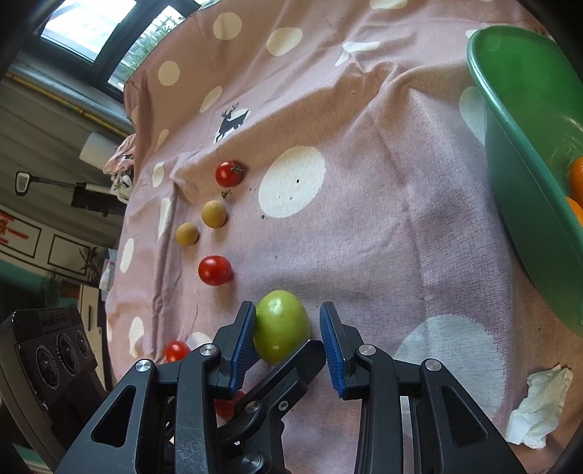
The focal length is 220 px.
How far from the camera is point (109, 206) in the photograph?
39.43 inches

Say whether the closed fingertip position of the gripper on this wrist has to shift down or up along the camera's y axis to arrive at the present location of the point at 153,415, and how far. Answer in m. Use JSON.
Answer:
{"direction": "down", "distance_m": 0.018}

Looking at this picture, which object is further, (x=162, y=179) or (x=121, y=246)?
(x=121, y=246)

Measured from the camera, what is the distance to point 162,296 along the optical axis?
210 millimetres

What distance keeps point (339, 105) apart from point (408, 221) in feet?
0.391

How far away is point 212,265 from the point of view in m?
0.175

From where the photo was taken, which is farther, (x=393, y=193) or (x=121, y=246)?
(x=121, y=246)

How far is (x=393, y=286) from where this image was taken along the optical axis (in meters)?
0.112

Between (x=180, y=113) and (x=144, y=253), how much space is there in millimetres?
357

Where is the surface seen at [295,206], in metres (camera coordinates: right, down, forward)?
(0.004, -0.034, 0.174)

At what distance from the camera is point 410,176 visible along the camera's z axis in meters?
0.113

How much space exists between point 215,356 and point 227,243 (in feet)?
0.472

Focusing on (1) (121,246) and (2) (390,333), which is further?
(1) (121,246)

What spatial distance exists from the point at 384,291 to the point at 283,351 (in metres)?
0.063

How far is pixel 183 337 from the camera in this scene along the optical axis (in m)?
0.204

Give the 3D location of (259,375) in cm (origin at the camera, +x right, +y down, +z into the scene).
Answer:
(-2.3, 9.1, 14.5)

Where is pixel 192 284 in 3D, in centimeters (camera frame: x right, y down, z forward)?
(-10.3, 3.5, 21.8)

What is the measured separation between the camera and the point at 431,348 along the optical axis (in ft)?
0.274

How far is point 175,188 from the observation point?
0.252 meters

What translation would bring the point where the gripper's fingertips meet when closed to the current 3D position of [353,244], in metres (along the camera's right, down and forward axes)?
(0.038, -0.040, 0.006)

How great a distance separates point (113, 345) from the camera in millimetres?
324

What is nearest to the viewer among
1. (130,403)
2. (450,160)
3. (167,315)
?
(130,403)

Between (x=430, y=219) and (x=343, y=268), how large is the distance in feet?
0.196

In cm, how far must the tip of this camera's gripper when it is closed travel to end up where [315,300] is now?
1.9

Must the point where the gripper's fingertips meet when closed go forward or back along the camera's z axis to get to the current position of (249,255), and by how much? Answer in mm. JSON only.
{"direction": "forward", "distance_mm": 56}

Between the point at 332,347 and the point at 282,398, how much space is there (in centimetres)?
3.0

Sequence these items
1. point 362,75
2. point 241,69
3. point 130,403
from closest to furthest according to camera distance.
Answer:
1. point 130,403
2. point 362,75
3. point 241,69
